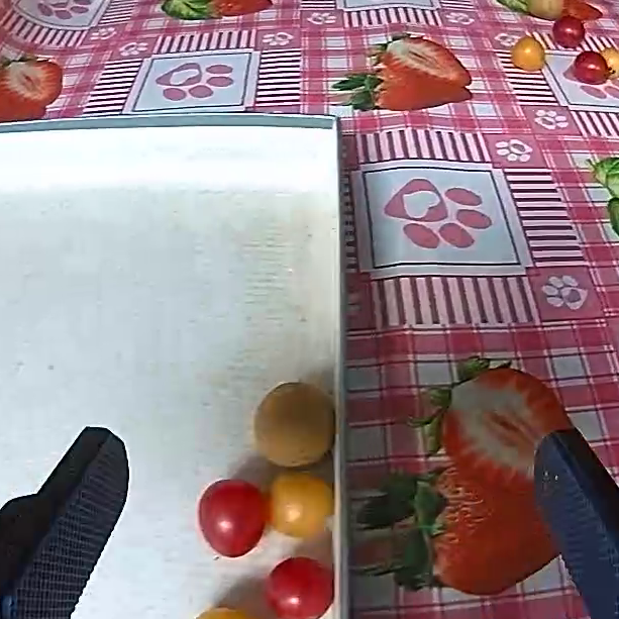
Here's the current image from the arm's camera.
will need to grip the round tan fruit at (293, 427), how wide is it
approx. 2.5 centimetres
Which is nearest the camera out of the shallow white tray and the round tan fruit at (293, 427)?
the round tan fruit
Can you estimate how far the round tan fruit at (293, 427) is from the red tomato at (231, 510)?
approx. 3.2 centimetres
